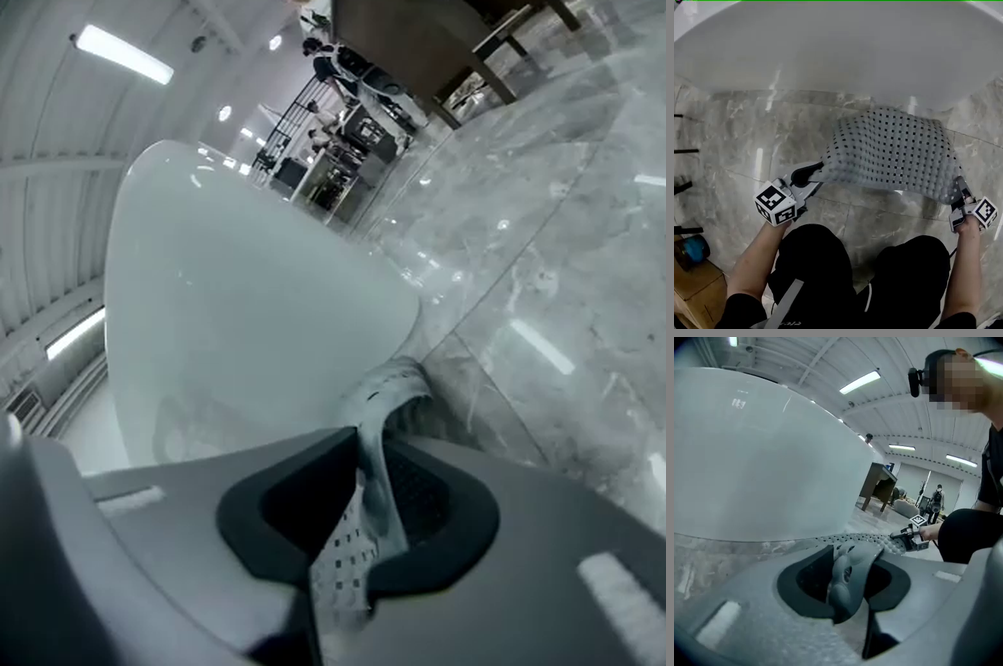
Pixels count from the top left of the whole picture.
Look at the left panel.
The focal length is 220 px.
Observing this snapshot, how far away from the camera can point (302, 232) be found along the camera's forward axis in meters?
0.340

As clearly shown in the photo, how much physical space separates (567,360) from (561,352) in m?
0.011

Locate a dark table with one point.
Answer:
(420, 21)

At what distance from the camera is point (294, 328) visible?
400 mm

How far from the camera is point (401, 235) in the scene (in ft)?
2.268

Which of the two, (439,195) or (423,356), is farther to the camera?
(439,195)

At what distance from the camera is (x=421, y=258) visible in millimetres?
487

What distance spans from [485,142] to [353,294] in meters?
0.664

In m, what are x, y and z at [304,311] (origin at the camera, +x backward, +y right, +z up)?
(-0.383, -0.051, 0.038)

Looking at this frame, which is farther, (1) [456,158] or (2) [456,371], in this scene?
(1) [456,158]

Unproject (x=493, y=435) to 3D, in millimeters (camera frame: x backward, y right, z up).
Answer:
(-177, 158, -107)

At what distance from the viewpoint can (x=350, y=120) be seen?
6.675 feet

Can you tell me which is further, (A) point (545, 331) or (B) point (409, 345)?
(B) point (409, 345)

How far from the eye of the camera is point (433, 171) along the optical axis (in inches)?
28.34

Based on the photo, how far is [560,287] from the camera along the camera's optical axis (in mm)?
162

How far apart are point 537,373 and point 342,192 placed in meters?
3.149

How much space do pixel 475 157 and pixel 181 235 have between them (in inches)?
30.27

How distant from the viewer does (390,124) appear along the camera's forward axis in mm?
1750
